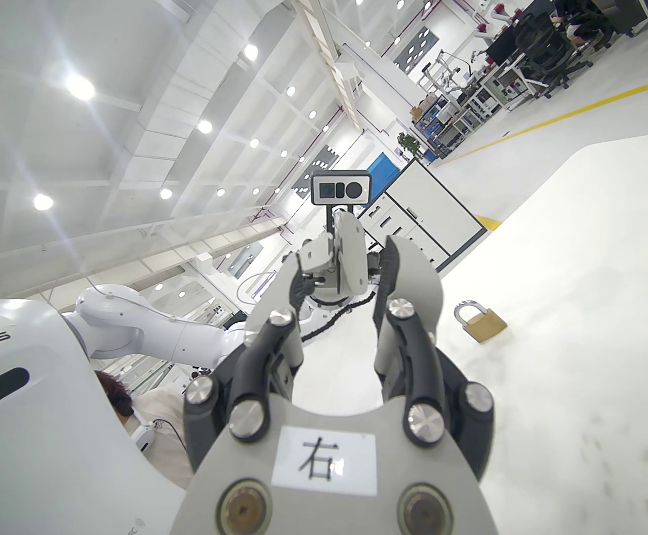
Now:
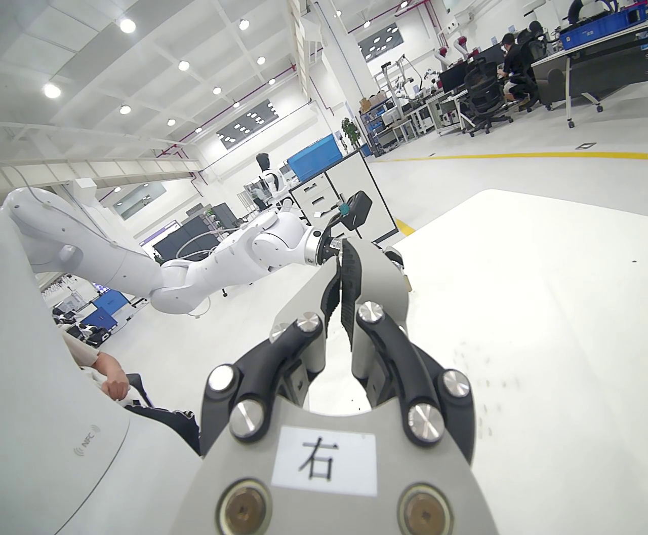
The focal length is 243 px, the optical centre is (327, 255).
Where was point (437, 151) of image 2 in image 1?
[511, 128]
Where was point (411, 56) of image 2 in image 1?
[451, 48]
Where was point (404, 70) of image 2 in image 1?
[448, 64]
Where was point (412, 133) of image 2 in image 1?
[476, 120]
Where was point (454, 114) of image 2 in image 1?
[518, 83]
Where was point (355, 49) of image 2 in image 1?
[392, 68]
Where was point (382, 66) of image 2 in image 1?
[423, 69]
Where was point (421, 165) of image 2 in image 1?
[498, 148]
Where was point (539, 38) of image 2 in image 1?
out of view
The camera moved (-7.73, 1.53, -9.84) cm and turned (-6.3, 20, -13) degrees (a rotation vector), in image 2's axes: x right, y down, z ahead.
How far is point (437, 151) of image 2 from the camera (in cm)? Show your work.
Match in image 1: (511, 128)
Lens distortion: too large to triangulate
Depth ≈ 429.1 cm
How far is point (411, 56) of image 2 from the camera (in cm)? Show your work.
Match in image 1: (451, 48)
Lens distortion: too large to triangulate
Depth ≈ 549.4 cm
